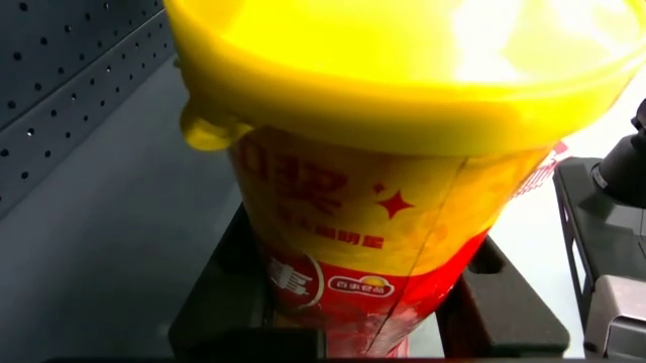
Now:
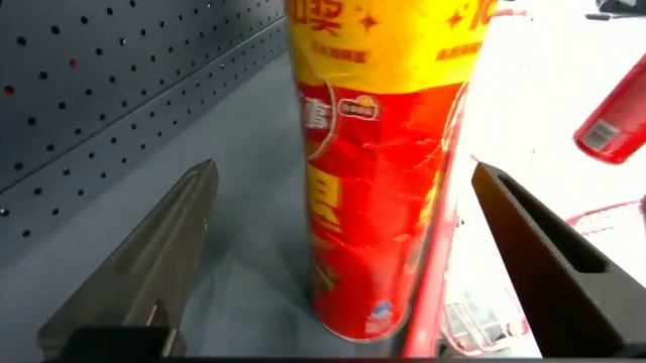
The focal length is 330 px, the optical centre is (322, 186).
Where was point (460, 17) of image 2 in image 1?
moved
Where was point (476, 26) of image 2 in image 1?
moved
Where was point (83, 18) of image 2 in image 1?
out of view
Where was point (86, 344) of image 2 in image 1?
on the gripper
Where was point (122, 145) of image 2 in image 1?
out of view
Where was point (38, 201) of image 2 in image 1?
out of view
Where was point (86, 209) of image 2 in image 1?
out of view
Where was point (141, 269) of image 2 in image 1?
on the gripper
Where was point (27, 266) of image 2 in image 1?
out of view
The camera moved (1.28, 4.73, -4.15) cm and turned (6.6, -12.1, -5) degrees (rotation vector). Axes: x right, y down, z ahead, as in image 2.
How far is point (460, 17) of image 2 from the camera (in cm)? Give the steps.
Match in image 1: it moved, so can't triangulate
Depth ≈ 9.0 cm
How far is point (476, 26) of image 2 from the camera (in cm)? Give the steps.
Match in image 1: it moved, so can't triangulate
Depth ≈ 9.5 cm
